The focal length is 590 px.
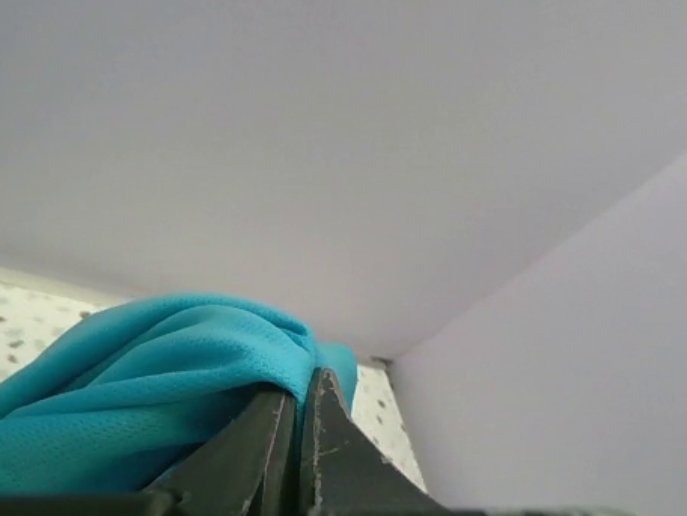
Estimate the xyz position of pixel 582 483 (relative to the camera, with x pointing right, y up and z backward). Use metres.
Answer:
(0.363, -0.343, -0.881)

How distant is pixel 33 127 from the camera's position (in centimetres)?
56.8

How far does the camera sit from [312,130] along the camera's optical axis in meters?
0.67

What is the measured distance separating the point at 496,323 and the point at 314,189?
0.49 m

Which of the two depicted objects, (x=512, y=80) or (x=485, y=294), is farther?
(x=485, y=294)

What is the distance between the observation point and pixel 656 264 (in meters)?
0.90

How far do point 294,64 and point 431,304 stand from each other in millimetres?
572

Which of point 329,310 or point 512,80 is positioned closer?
point 512,80

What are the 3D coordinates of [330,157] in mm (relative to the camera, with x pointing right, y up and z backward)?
(-16, 119, -707)

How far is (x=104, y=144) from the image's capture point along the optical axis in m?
0.60

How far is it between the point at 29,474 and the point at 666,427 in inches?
35.54

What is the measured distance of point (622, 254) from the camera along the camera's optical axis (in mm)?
941

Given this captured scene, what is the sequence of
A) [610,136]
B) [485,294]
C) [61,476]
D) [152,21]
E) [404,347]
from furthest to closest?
1. [404,347]
2. [485,294]
3. [610,136]
4. [152,21]
5. [61,476]

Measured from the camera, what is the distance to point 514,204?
2.909 ft

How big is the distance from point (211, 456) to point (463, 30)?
2.009 ft

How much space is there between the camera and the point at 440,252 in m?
0.93

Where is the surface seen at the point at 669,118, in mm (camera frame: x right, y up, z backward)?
(460, 196, -833)

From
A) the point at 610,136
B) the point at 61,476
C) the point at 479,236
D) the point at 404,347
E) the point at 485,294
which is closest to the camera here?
the point at 61,476

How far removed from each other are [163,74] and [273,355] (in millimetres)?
501

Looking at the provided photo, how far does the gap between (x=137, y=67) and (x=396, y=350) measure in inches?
30.14

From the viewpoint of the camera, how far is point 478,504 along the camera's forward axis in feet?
0.11

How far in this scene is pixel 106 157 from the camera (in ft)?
2.03

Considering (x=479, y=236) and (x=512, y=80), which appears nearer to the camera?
(x=512, y=80)
